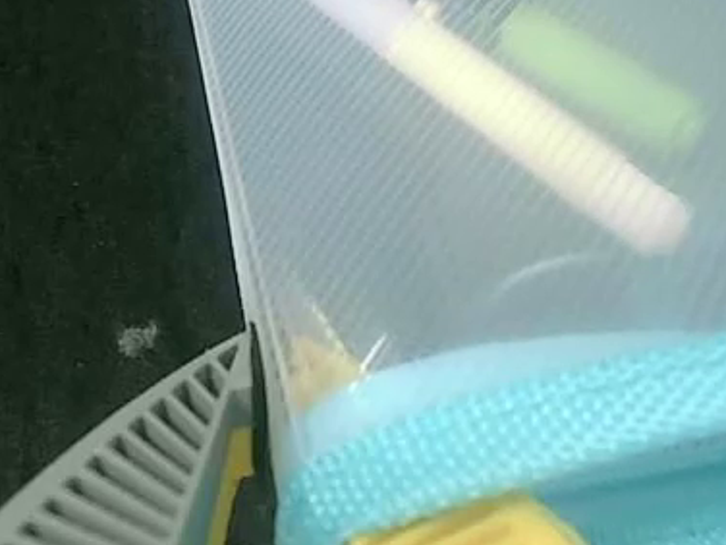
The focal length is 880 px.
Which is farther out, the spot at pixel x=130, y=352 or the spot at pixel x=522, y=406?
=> the spot at pixel x=130, y=352
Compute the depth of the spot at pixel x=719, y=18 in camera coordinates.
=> 187 millimeters
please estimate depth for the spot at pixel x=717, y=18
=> 187 millimeters
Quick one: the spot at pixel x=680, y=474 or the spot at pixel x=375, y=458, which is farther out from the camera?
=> the spot at pixel x=680, y=474
